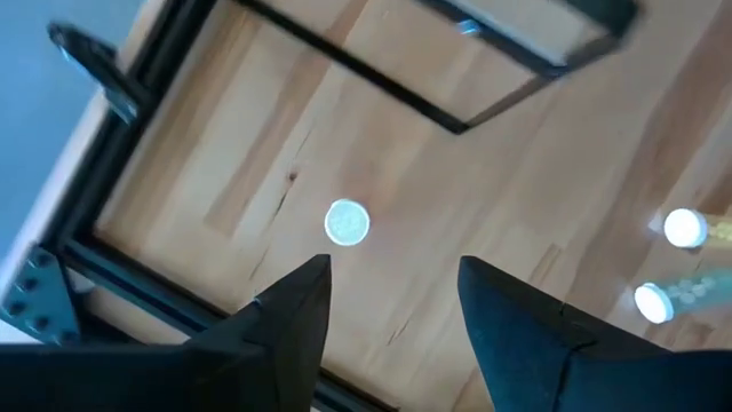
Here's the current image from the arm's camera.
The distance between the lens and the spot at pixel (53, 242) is two hundred sixty millimetres.
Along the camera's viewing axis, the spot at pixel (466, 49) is two hundred sixty-seven millimetres out.
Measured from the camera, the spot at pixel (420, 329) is two hundred eighty-one millimetres away.
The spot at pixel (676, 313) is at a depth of two hundred seventy-seven millimetres.
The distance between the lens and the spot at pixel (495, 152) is two hundred seventy-two millimetres.
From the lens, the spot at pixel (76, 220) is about two hundred sixty-two millimetres away.
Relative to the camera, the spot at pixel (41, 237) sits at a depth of two hundred fifty-four millimetres.
